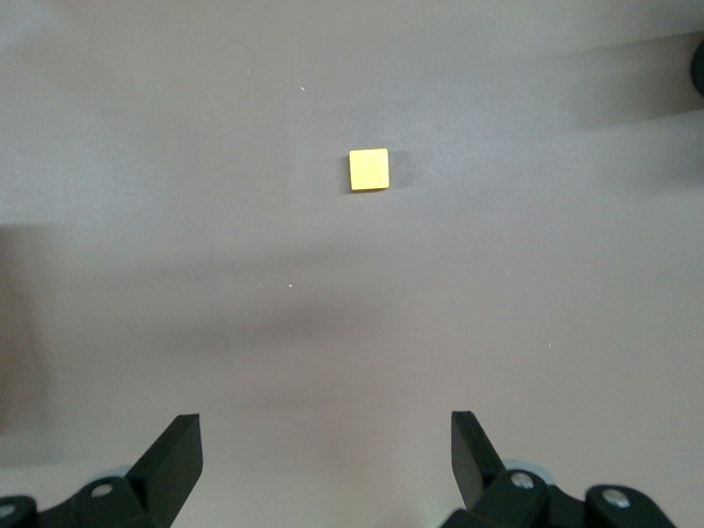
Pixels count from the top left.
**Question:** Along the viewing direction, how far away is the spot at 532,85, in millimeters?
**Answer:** 564 millimeters

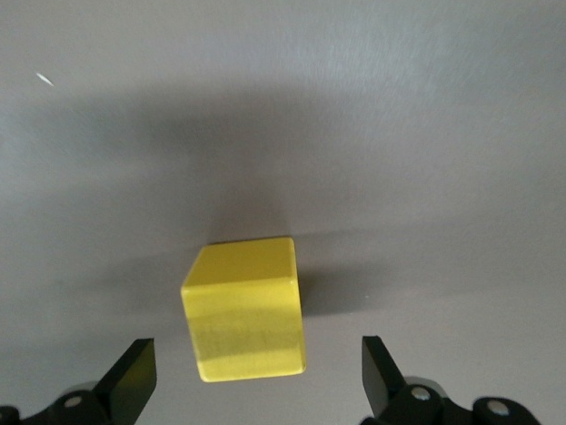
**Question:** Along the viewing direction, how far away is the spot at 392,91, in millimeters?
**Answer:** 168 millimeters

